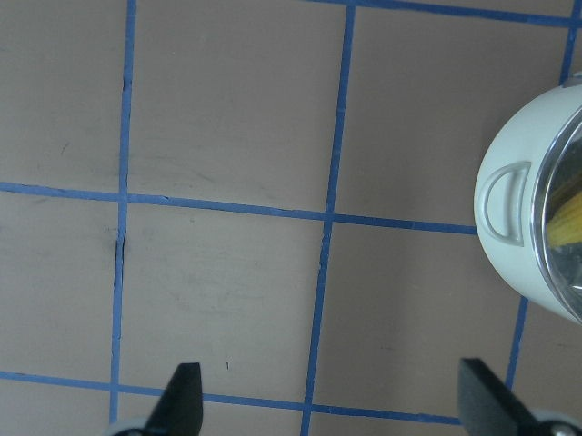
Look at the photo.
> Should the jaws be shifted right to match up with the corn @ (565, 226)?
Yes.
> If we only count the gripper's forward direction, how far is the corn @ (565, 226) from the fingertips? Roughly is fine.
26 centimetres.
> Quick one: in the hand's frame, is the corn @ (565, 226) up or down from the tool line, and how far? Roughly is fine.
2 centimetres up.
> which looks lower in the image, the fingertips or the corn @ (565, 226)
The fingertips.
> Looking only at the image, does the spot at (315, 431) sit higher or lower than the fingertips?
Lower.
